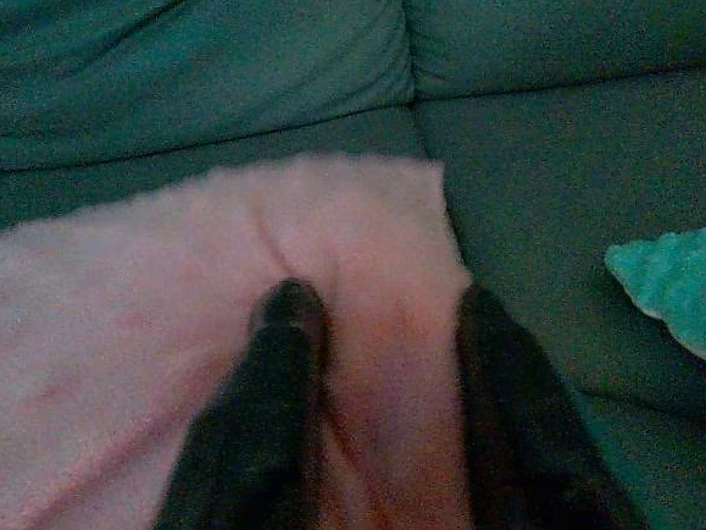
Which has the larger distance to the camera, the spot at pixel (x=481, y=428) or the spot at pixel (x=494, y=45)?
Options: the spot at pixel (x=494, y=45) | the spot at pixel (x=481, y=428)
the spot at pixel (x=494, y=45)

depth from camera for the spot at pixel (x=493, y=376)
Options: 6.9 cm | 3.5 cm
6.9 cm

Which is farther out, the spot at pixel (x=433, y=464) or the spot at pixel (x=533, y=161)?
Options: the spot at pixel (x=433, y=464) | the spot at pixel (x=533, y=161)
the spot at pixel (x=533, y=161)

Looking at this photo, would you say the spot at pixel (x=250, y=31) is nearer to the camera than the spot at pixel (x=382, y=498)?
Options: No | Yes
No

